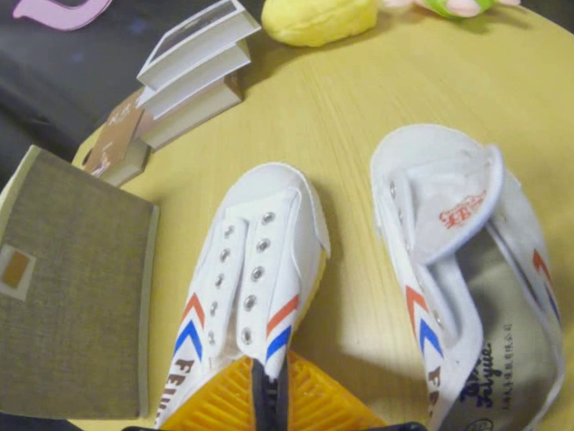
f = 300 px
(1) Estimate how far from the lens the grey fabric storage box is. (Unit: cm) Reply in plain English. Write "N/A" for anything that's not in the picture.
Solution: The distance between the lens and the grey fabric storage box is 18.7 cm.
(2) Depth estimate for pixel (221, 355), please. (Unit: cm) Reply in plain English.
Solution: The camera sees pixel (221, 355) at a depth of 12.8 cm.
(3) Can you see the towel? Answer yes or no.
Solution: No
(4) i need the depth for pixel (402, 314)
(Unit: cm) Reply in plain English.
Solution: Pixel (402, 314) lies at roughly 16.7 cm from the camera.
